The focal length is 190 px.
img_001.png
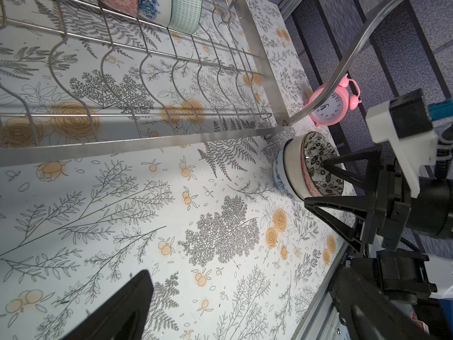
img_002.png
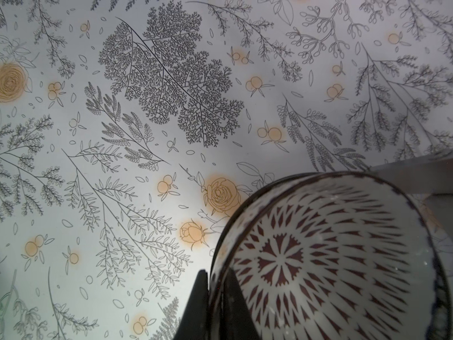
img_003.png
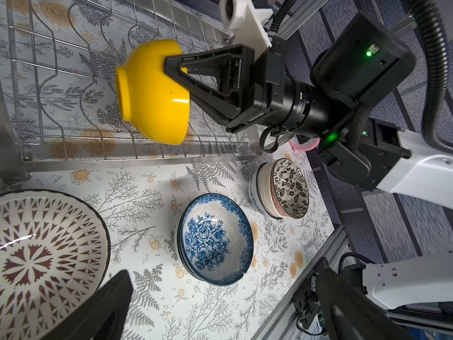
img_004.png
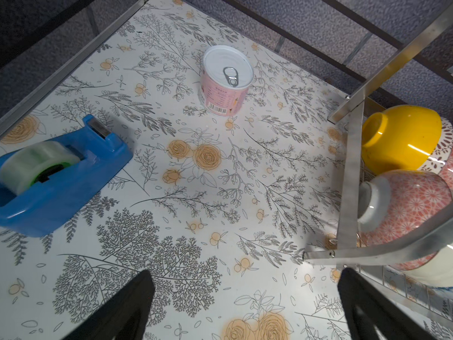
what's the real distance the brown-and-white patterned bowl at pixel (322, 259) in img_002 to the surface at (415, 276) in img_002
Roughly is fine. 4 cm
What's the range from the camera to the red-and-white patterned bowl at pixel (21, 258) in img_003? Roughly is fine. 18 cm
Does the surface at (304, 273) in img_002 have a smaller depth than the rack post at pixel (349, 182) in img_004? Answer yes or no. yes
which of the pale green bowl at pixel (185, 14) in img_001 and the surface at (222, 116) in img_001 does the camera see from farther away the surface at (222, 116) in img_001
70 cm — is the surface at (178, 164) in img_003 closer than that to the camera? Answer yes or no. yes
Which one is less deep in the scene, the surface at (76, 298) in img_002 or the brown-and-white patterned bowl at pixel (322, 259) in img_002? the brown-and-white patterned bowl at pixel (322, 259) in img_002
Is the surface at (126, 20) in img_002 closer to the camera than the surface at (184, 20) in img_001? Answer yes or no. yes
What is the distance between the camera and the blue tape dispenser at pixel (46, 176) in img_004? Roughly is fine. 18 cm
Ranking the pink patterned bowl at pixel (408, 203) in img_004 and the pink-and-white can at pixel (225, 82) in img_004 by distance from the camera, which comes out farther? the pink-and-white can
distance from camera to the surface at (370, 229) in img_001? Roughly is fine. 18 cm
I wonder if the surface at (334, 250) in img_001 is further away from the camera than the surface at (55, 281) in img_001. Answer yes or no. yes
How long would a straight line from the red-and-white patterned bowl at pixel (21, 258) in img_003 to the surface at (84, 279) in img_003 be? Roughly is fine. 6 cm
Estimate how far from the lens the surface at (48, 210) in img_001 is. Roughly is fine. 19 cm
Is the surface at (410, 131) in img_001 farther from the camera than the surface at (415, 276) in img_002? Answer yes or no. yes
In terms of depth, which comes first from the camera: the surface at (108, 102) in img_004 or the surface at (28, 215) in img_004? the surface at (28, 215) in img_004
